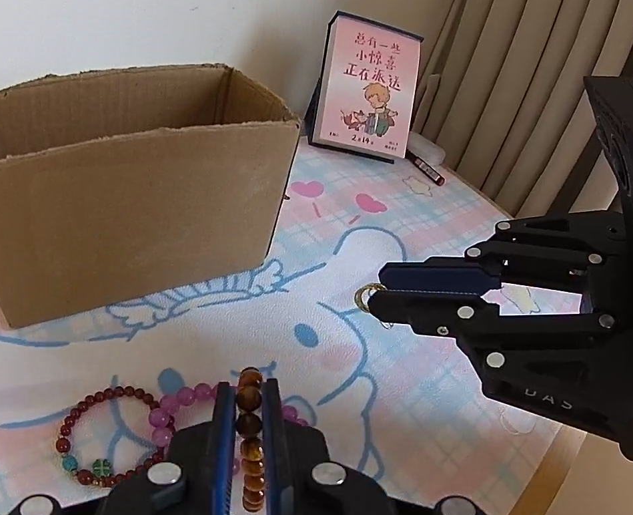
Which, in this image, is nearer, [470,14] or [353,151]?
[353,151]

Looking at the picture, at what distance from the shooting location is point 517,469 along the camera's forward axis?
224 mm

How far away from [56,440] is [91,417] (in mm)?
24

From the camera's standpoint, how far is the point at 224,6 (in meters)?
0.384

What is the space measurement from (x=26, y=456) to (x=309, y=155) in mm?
372

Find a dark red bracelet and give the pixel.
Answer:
(99, 437)

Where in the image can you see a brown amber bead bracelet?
(251,444)

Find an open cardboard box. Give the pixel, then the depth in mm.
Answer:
[126, 210], 188 mm

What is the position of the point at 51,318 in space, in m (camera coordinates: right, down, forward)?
(-0.158, 0.035, 0.207)

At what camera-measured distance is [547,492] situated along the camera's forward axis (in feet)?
0.709

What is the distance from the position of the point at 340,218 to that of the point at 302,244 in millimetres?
58

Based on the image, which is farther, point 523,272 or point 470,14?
point 470,14

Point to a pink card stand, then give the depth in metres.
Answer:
(369,103), 0.428 metres

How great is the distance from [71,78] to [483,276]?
9.97 inches

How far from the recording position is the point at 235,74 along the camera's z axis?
260 millimetres

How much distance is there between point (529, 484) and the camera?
0.715 feet

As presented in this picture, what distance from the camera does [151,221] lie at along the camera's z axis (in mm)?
203

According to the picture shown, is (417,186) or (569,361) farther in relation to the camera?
(417,186)

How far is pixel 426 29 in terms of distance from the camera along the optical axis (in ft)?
2.051

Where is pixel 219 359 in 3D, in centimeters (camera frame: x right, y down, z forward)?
(-5.5, 5.8, 22.6)

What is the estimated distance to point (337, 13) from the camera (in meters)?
0.395
